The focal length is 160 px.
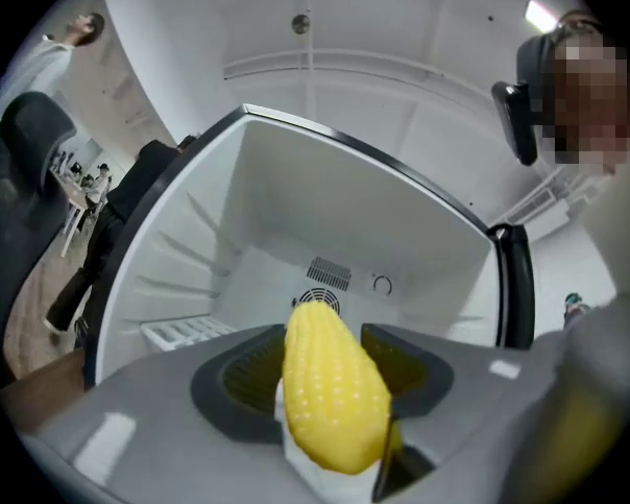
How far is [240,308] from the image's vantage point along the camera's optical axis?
27.3 cm

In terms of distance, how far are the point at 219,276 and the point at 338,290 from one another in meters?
0.223

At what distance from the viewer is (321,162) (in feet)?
0.551

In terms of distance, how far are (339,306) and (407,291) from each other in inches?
6.33

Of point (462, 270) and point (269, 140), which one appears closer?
point (269, 140)

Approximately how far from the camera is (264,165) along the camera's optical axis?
0.628 ft

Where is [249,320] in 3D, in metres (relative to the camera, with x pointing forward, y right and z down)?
(0.269, -0.121, 0.128)

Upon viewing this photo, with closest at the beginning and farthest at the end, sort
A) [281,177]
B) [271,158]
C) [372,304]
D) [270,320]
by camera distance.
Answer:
[271,158], [281,177], [270,320], [372,304]

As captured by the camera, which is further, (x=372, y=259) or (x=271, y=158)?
(x=372, y=259)

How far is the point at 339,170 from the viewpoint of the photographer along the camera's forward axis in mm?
170

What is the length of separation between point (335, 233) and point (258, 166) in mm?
178

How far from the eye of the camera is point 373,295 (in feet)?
1.070

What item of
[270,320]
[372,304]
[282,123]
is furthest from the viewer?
[372,304]

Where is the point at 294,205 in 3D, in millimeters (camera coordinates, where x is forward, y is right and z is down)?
(260, -35, -80)

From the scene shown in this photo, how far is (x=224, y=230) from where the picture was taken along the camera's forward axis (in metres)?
0.200

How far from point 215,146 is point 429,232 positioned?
0.283 m

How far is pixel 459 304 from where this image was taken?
0.601ft

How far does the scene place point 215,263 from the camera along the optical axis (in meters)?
0.207

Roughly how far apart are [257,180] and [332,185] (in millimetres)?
111

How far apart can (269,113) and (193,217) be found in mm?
144

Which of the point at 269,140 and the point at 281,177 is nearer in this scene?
the point at 269,140

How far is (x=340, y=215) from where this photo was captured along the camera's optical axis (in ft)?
0.804

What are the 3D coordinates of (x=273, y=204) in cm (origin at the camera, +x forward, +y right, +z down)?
(27.3, -7.5, -8.7)
